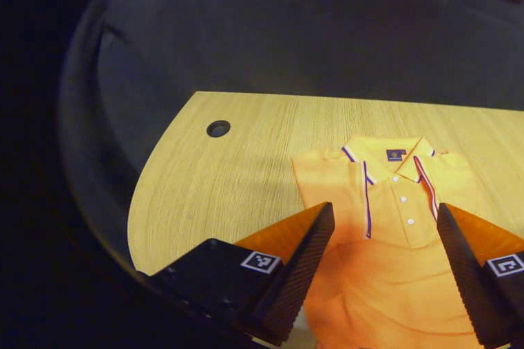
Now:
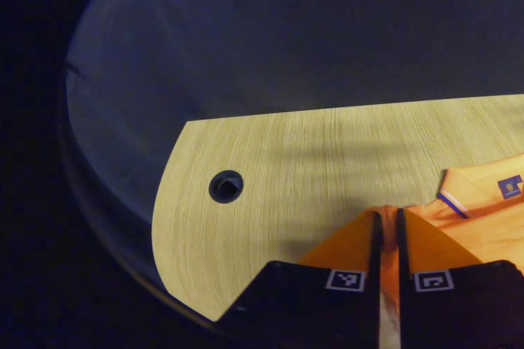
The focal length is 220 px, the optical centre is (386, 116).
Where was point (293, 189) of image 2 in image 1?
[260, 134]
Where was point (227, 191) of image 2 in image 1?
[219, 131]
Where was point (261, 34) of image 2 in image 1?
[261, 43]
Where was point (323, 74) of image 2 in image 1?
[292, 72]
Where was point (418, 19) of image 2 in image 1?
[350, 45]
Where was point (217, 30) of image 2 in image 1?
[236, 36]
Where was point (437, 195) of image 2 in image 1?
[341, 148]
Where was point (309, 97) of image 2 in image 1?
[282, 85]
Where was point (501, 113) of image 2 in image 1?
[411, 113]
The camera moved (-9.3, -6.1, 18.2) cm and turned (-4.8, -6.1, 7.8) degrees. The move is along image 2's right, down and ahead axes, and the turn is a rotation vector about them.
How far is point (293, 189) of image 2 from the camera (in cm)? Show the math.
In image 1: (260, 134)
Lens distortion: too large to triangulate
Depth by eye: about 23.4 cm
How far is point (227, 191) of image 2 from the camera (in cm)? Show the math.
In image 1: (219, 131)
Lens distortion: too large to triangulate
Depth by eye: about 21.8 cm
